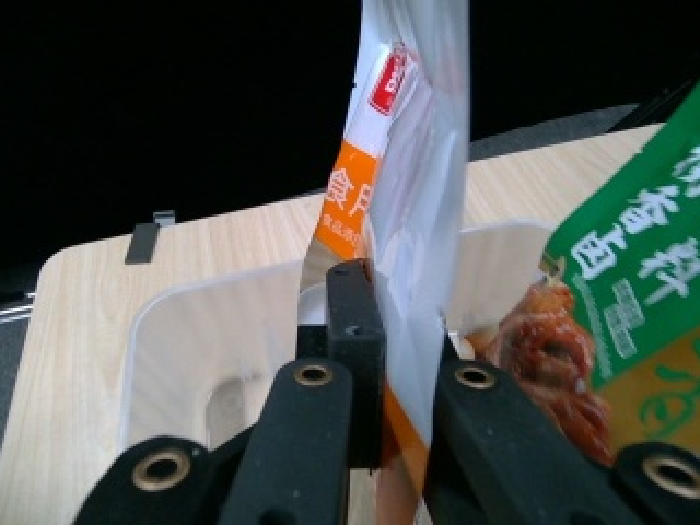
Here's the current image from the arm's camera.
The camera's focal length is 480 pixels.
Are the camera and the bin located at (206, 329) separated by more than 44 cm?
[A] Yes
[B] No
B
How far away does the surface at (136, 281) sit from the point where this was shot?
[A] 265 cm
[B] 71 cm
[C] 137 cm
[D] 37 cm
D
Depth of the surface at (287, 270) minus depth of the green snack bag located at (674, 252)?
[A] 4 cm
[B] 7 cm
B
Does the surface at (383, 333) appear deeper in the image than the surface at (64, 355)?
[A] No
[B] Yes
A
